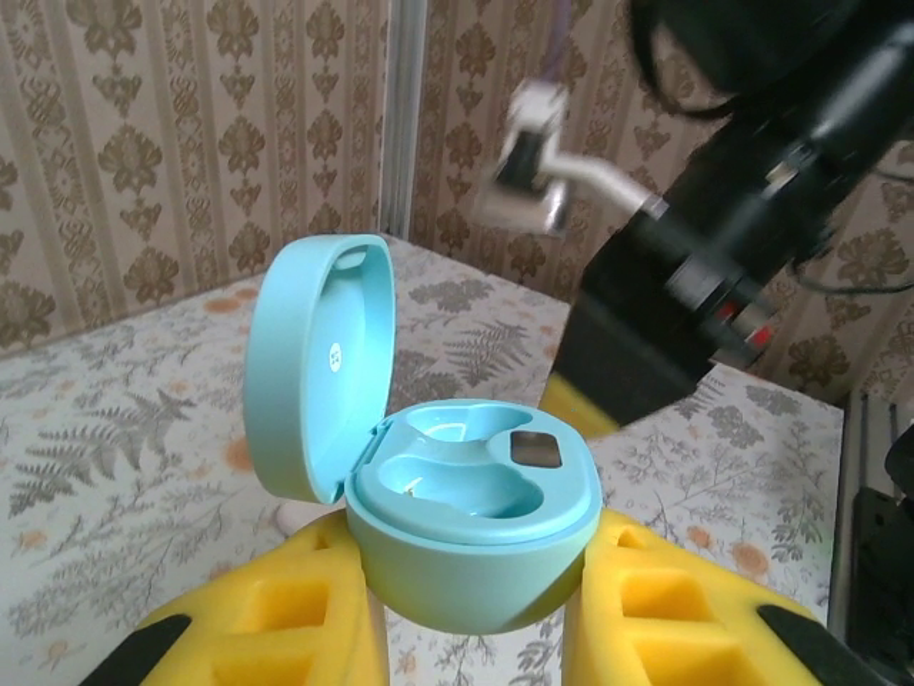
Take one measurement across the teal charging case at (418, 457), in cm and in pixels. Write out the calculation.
Actual span ≈ 5.6 cm
Opposite edges: (258, 298), (564, 602)
Span in pixels = sqrt((564 - 258)^2 + (602 - 298)^2) = 431 px
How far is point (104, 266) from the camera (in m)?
0.616
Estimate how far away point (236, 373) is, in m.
0.558
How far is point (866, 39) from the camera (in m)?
0.195
